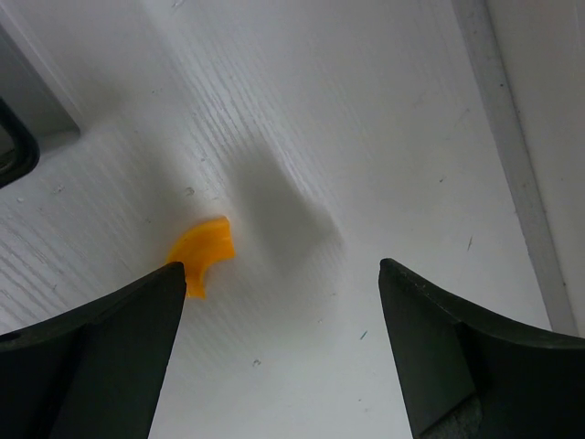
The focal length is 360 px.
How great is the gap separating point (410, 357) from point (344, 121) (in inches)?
4.10

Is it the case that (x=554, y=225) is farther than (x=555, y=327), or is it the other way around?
(x=555, y=327)

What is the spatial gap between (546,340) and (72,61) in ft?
0.521

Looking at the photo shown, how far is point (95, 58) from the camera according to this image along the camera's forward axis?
128 mm

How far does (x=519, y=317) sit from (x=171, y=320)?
22.8 cm

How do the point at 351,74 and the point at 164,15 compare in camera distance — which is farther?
the point at 351,74

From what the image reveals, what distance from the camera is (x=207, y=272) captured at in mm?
163

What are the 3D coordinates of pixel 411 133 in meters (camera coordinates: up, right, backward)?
(0.044, 0.058, -0.178)

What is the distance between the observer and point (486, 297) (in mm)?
226

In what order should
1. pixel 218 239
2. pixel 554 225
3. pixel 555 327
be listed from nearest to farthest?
pixel 218 239 → pixel 554 225 → pixel 555 327

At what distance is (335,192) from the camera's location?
0.173 meters

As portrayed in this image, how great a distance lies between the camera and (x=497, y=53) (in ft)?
0.615

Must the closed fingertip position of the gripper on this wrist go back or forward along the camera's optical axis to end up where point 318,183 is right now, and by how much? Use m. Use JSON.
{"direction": "forward", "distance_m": 0.020}

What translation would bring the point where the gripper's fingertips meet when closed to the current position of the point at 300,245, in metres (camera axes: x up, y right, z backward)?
(0.008, 0.008, -0.025)

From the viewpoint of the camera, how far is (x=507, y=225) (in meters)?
0.216

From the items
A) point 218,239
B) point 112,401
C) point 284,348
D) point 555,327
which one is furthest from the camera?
point 555,327

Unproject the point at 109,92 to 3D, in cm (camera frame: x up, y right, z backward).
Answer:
(4.8, -6.8, -13.2)

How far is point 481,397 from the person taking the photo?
6.8 cm

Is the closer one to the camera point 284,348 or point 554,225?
point 284,348

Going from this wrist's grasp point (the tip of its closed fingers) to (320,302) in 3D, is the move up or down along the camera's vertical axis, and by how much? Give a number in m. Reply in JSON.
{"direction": "down", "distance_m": 0.022}

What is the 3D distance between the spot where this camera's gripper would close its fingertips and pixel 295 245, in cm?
2.6

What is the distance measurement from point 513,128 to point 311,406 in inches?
7.65

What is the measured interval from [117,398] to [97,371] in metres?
0.014

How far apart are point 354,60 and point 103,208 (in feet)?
0.401

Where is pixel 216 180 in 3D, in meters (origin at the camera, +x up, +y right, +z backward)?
(0.018, -0.033, -0.153)

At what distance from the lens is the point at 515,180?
0.214 m

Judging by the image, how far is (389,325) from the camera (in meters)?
0.132
